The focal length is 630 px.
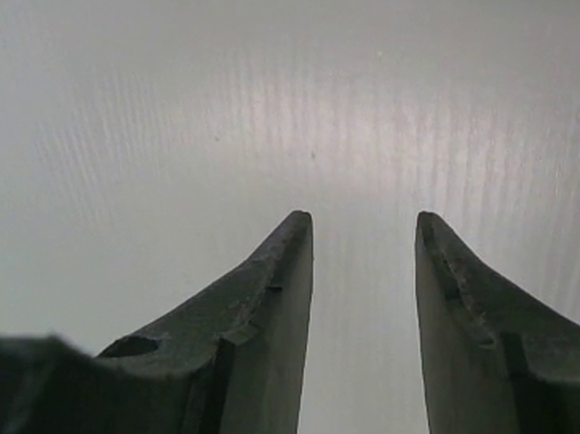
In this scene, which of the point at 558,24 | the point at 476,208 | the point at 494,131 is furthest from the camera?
the point at 476,208

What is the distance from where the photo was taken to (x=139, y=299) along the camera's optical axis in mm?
318

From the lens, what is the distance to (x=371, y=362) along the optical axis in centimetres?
27.9

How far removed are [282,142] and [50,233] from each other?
147 millimetres

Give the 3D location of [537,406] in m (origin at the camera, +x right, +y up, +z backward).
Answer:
(0.018, -0.014, -0.045)

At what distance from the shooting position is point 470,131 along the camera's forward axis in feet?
0.62

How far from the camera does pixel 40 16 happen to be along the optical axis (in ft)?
0.76

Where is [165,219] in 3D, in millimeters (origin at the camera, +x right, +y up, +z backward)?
(-52, 0, -274)

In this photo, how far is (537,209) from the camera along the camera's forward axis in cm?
19.7

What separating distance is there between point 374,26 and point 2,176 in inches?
7.87

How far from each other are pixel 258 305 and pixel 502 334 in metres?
0.03

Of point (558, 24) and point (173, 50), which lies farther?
point (173, 50)

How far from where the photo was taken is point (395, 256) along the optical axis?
23.5 cm

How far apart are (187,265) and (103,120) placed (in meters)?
0.07

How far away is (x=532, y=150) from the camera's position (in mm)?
185

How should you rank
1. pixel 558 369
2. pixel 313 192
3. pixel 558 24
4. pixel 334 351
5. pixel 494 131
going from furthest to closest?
pixel 334 351 > pixel 313 192 > pixel 494 131 > pixel 558 24 > pixel 558 369

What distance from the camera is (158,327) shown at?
0.283ft

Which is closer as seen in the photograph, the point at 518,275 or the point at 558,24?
the point at 558,24

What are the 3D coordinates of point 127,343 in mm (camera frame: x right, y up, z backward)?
(-19, -15, -79)

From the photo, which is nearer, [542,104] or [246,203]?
[542,104]

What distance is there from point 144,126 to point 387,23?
4.30 inches

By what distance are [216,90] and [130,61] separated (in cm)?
3.4

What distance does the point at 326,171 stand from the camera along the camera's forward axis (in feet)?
0.73
